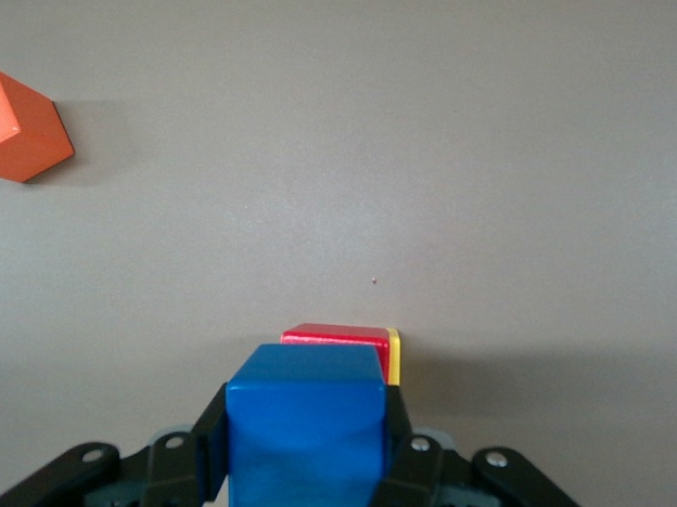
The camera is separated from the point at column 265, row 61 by thirty-one centimetres.
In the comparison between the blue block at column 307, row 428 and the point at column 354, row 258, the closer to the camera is the blue block at column 307, row 428.
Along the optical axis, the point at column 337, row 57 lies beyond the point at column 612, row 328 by four centimetres.
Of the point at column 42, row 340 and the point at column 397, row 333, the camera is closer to the point at column 397, row 333.
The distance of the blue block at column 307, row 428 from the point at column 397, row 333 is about fifteen centimetres.
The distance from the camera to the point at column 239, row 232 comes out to thirty centimetres.
